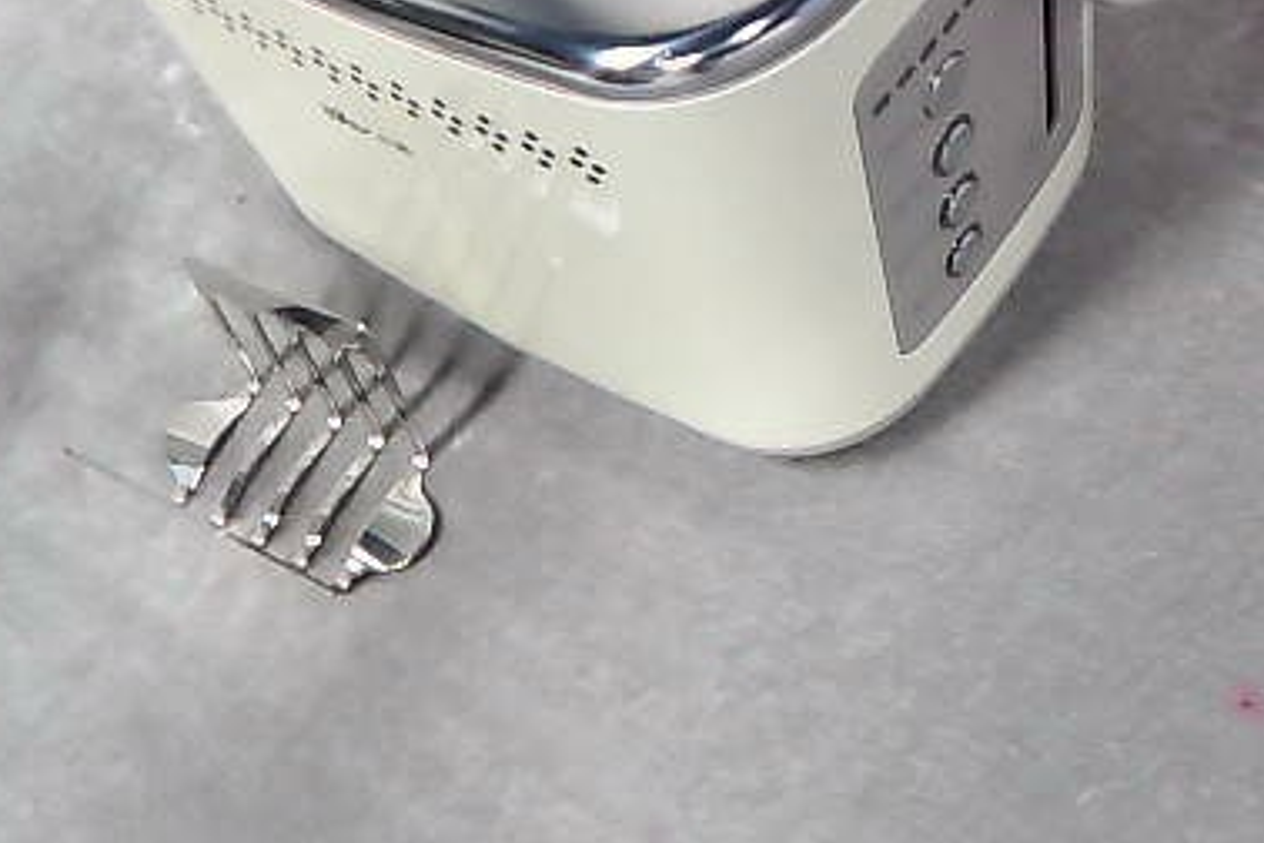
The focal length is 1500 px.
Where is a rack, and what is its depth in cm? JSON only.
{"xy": [309, 433], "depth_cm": 50.6}
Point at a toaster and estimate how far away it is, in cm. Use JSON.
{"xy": [703, 102], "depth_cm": 29.2}
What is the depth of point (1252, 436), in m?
0.401
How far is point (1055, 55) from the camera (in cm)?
35.7
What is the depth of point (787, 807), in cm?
40.9
